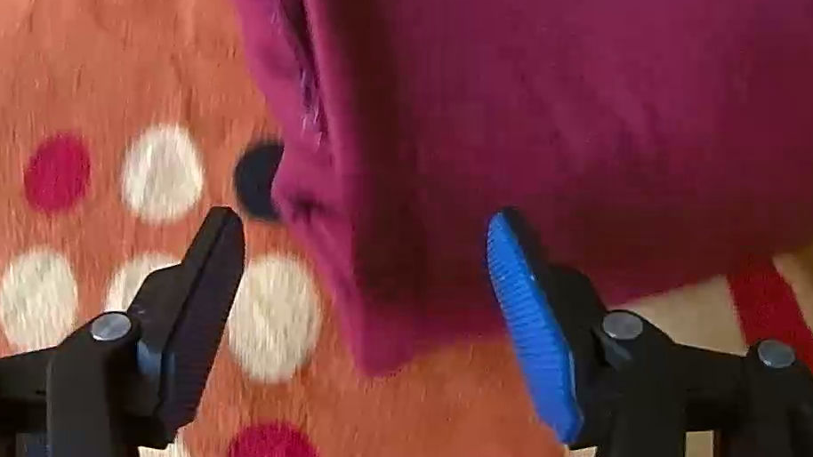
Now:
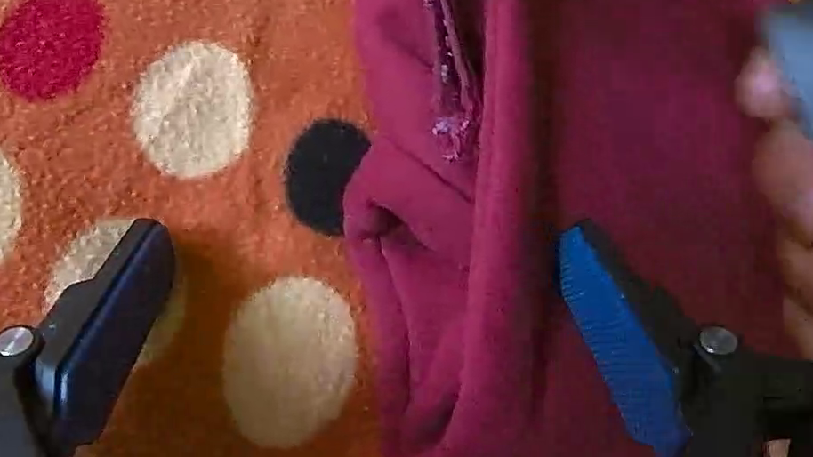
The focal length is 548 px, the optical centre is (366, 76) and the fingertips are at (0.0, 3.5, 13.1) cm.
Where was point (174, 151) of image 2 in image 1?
[158, 206]
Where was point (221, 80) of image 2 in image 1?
[174, 146]
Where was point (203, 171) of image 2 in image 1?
[180, 210]
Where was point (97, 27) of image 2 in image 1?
[83, 147]
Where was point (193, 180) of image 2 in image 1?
[176, 219]
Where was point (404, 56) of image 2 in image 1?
[282, 76]
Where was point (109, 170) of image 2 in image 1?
[121, 234]
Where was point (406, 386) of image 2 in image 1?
[358, 309]
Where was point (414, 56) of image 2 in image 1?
[287, 74]
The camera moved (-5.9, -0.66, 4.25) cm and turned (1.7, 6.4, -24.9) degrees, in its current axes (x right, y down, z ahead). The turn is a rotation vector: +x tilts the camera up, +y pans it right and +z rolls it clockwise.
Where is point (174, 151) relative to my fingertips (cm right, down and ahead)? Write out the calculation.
Match in image 1: (158, 206)
Lens distortion: too large to triangulate
Depth ~ 12.3 cm
Right of the camera ~ -4.5 cm
Down from the camera ~ 1.8 cm
From the fingertips = (right, down, depth) - fingertips = (-4.5, 1.8, 12.3) - (0.0, 3.5, 13.1) = (-4.5, -1.7, -0.8) cm
Between the fingers? maybe
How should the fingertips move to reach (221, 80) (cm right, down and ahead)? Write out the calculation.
Match in image 1: (174, 146)
Lens distortion: too large to triangulate
Depth ~ 13.9 cm
Right of the camera = (x - centre x) * depth / focal length = (221 - 366) * 13.9 / 548 = -3.7 cm
Down from the camera = (y - centre y) * depth / focal length = (80 - 76) * 13.9 / 548 = 0.1 cm
From the fingertips = (right, down, depth) - fingertips = (-3.7, 0.1, 13.9) - (0.0, 3.5, 13.1) = (-3.7, -3.4, 0.8) cm
Between the fingers? no
